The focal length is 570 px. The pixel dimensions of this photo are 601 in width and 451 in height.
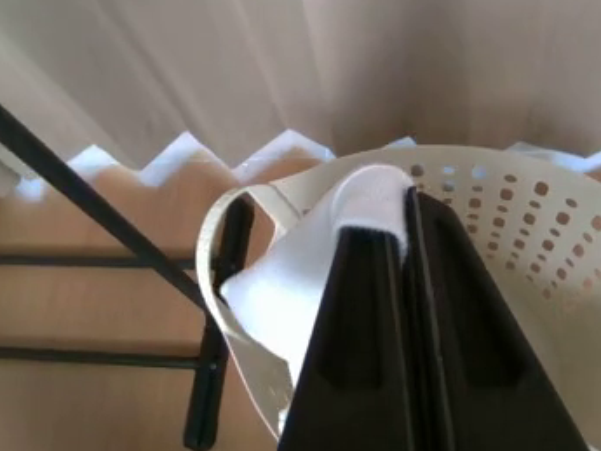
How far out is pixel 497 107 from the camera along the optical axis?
0.754 m

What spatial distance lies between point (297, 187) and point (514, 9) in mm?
306

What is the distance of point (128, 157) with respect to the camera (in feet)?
3.237

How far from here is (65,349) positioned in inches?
36.77

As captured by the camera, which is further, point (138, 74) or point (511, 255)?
point (138, 74)

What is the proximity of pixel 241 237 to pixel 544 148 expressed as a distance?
1.610 ft

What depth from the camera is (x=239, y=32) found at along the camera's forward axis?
2.491ft

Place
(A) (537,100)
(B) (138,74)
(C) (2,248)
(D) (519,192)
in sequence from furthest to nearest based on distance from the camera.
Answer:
(C) (2,248) → (B) (138,74) → (A) (537,100) → (D) (519,192)

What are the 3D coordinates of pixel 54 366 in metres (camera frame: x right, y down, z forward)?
(-0.381, 0.222, 0.929)

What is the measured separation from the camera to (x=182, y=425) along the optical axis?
0.833 meters

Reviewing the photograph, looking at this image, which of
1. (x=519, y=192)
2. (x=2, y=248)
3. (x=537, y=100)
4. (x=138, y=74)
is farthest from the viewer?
(x=2, y=248)

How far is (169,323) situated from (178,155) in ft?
1.046

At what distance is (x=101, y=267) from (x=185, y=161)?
235 mm

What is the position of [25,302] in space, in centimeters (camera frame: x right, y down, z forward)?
(-45.5, 12.9, 99.6)

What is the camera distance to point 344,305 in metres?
0.091

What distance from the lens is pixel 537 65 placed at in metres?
0.669

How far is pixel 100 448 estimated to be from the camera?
84.9cm

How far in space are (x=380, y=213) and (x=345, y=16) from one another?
0.607m

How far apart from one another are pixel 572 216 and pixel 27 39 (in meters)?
0.700

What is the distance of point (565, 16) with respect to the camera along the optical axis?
595 millimetres

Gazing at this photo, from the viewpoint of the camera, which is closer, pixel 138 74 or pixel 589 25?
pixel 589 25

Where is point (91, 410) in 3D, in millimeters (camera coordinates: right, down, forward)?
(-309, 277, 880)
